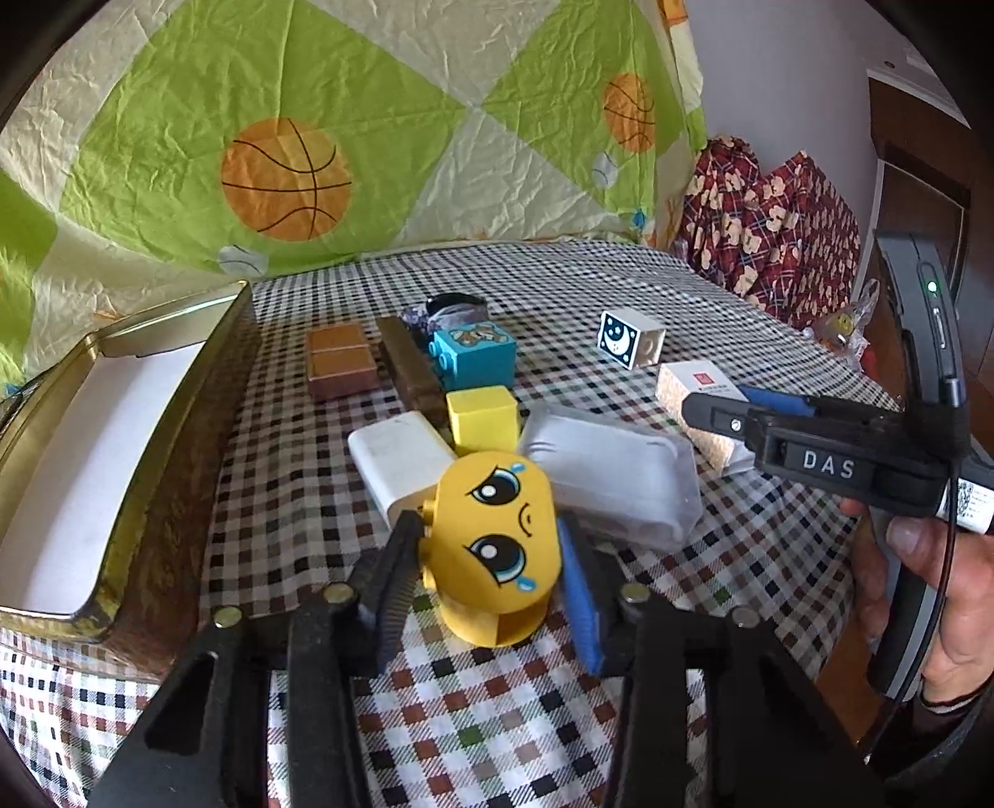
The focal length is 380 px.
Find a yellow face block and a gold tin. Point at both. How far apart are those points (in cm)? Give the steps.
Yellow face block: pixel (491, 545), depth ≈ 10.5 cm
Gold tin: pixel (163, 509), depth ≈ 9.9 cm
Gap in the image plane ≈ 11.9 cm
Depth gap = 10.5 - 9.9 = 0.6 cm
Straight-line distance = √(gap in the image plane² + depth gap²) = √(11.9² + 0.6²) = 11.9 cm
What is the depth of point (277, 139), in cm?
28.1
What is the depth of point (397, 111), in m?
0.328
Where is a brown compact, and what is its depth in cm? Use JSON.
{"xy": [340, 357], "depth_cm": 21.7}
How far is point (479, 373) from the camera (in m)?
0.210
